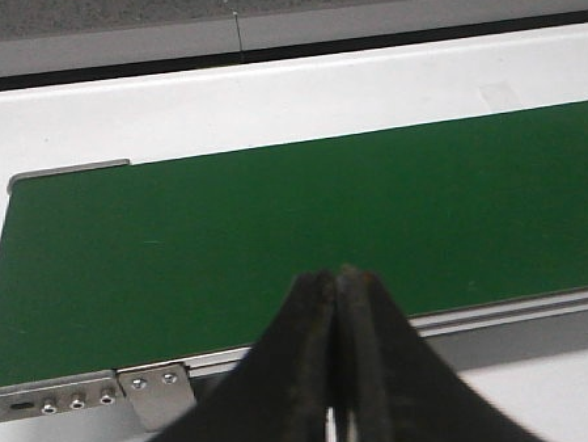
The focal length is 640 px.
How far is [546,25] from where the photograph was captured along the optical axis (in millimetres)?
620

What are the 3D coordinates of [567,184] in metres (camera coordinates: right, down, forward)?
(0.173, -0.023, 0.396)

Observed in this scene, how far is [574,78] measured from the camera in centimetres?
56.5

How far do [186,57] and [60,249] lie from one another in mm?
281

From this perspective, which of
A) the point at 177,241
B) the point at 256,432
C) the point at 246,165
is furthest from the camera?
the point at 246,165

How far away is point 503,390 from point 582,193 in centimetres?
12.9

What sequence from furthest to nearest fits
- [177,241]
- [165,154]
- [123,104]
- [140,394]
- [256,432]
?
[123,104] → [165,154] → [177,241] → [140,394] → [256,432]

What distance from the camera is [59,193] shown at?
0.422m

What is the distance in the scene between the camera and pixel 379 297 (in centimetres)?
10.1

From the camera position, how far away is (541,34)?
0.610m

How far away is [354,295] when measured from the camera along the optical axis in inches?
4.00

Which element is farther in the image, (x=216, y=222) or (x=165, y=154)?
(x=165, y=154)

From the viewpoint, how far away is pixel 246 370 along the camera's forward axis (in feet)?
0.275

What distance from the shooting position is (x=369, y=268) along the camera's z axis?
0.368 meters

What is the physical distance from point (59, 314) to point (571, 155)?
32.6 centimetres

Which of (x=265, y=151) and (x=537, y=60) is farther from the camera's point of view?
(x=537, y=60)

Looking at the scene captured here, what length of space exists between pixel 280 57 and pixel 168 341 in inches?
13.94

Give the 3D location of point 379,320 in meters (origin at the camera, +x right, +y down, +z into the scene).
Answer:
(0.012, 0.014, 0.094)

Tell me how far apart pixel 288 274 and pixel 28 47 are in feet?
1.205

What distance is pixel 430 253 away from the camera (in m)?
0.372

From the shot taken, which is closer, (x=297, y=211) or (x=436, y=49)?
(x=297, y=211)

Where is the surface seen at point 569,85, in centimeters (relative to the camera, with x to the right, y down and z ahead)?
(24.7, -12.1, 55.9)

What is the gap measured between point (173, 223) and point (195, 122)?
0.607 feet
